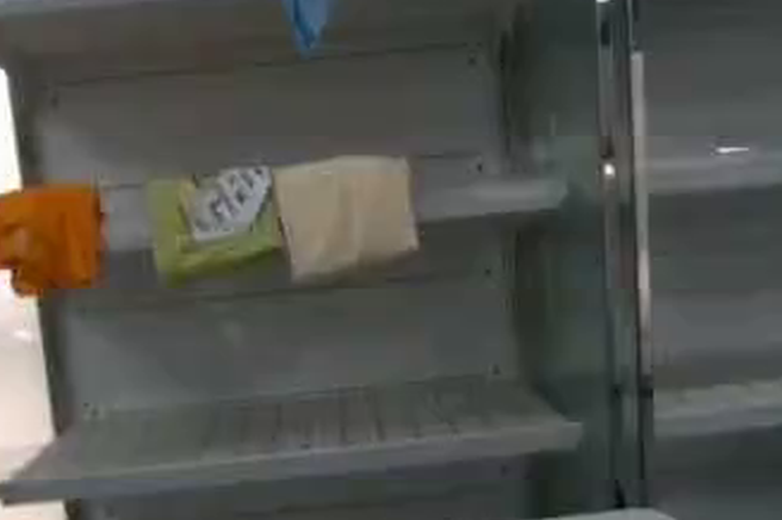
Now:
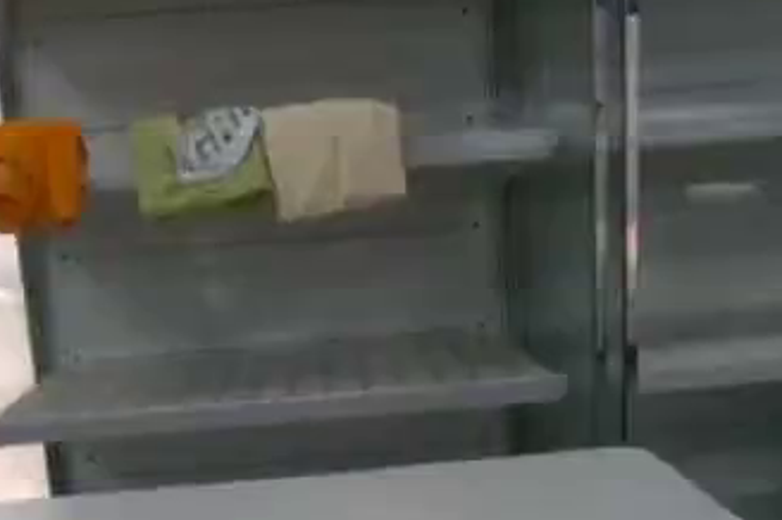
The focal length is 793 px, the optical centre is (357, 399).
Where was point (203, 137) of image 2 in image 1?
[217, 197]
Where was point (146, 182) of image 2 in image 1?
[162, 242]
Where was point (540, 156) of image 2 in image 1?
[549, 206]
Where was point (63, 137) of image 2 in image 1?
[80, 201]
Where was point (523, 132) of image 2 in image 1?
[532, 183]
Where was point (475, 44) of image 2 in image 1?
[483, 96]
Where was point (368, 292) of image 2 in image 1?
[382, 341]
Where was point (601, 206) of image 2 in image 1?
[612, 256]
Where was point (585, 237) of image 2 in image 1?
[597, 287]
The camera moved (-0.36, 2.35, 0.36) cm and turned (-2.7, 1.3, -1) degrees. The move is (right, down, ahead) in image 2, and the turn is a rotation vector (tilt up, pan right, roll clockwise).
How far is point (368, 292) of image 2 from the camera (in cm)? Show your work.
In image 1: (382, 341)
Lens distortion: small
Corrected for the turn = (382, 341) rotated by (2.7, -1.3, 1) degrees = (365, 304)
Parallax in y = 304 - 292 = 12 px
Pixels from centre = 304 - 399 = -95 px
Depth = (focal length · move down - pixels from centre · move ahead) / parallax = (793 · 2.35 - (-95) · 0.36) / 12 = (1863.55 - (-34.2)) / 12 = 1897.75 / 12 = 158.1 cm
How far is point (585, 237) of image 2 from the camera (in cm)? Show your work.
In image 1: (597, 287)
Lens distortion: small
Corrected for the turn = (597, 287) rotated by (2.7, -1.3, 1) degrees = (581, 254)
Parallax in y = 254 - 237 = 17 px
Pixels from centre = 254 - 399 = -145 px
Depth = (focal length · move down - pixels from centre · move ahead) / parallax = (793 · 2.35 - (-145) · 0.36) / 17 = (1863.55 - (-52.2)) / 17 = 1915.75 / 17 = 112.7 cm
